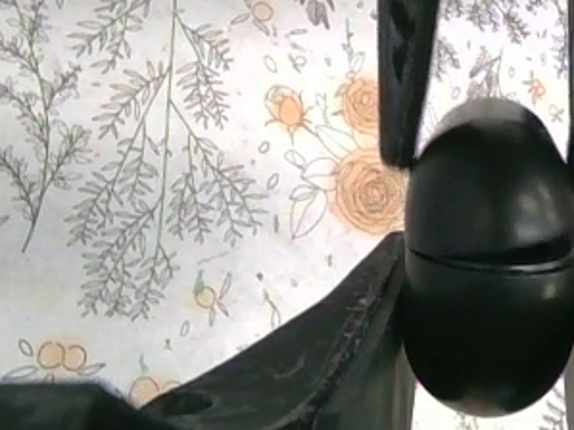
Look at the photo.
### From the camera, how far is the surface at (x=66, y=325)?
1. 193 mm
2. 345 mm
2.

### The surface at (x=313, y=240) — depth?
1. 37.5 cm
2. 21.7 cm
1.

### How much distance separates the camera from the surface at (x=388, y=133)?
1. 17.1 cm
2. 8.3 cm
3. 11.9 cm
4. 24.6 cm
3.

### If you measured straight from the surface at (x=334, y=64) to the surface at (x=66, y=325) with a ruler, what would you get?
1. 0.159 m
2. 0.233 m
1.

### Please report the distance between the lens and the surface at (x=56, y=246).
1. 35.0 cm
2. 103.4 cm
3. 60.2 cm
1.

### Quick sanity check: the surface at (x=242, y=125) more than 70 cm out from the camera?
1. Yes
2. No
2.

